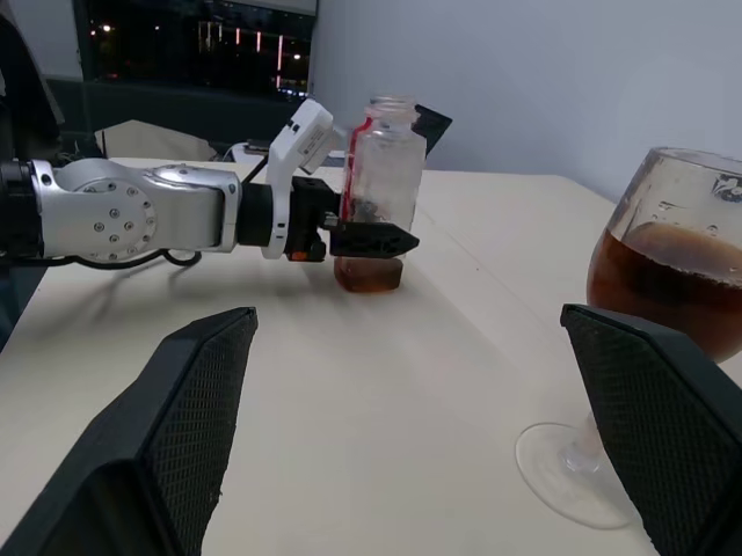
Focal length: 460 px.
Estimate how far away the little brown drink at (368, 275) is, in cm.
42.5
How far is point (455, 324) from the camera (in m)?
0.40
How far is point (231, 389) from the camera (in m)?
0.09
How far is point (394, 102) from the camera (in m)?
0.34
